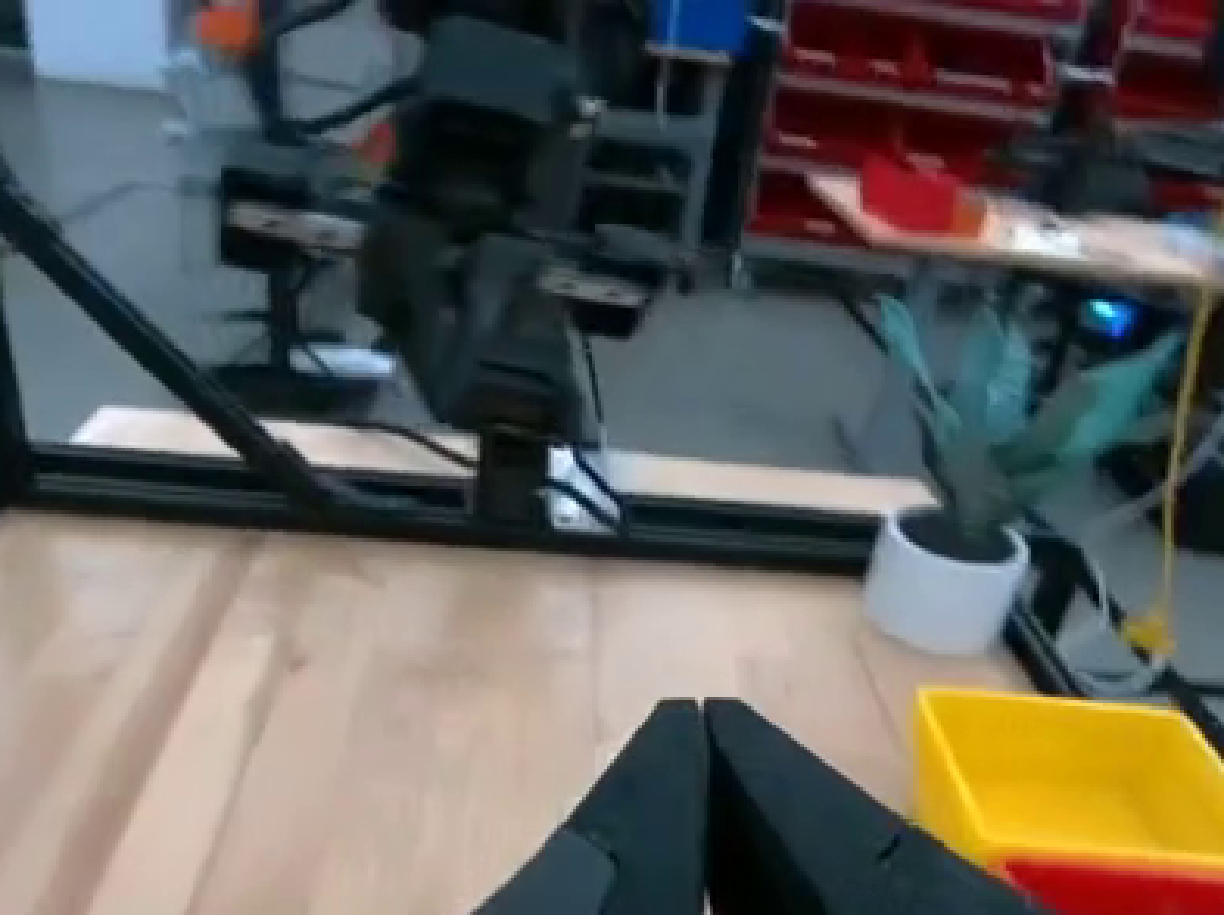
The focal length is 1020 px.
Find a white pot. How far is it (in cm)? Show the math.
Location: (939, 595)
Edges: (870, 564), (1010, 604)
Apparent size = sqrt((1010 - 870)**2 + (604 - 564)**2) = 146 px
True size ~ 9.6 cm
Depth = focal length * true size / apparent size = 1020 * 9.6 / 146 = 67.1 cm
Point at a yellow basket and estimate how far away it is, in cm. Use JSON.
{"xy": [1076, 779], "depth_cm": 55.6}
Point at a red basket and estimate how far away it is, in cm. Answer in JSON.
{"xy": [1150, 907], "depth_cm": 44.2}
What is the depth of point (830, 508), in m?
0.828
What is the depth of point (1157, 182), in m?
3.001
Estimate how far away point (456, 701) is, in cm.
59.1
